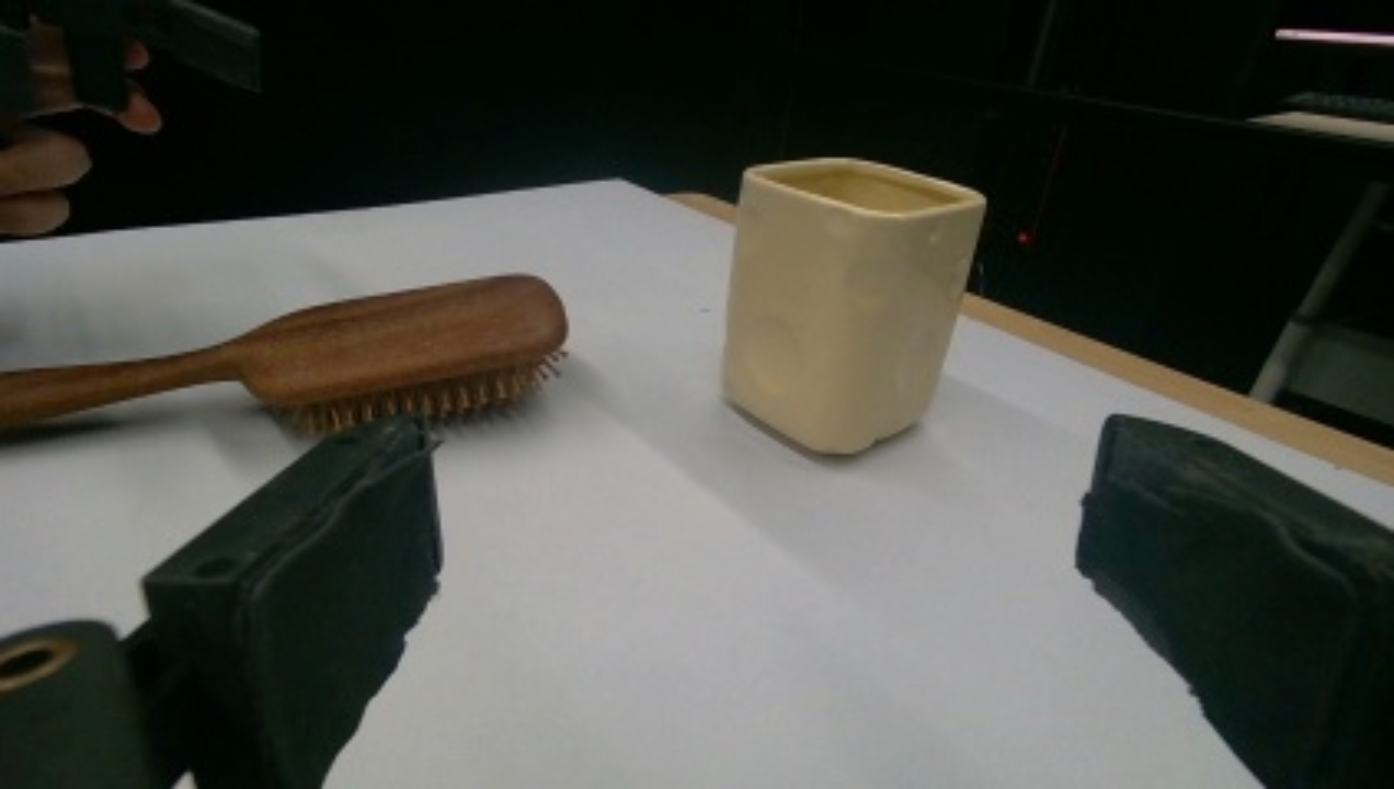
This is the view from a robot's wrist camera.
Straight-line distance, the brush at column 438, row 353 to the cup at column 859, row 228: 16.9 cm.
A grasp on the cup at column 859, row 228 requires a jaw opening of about 9.7 cm.
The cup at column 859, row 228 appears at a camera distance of 25.6 cm.
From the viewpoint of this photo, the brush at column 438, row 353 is 28.5 cm away.
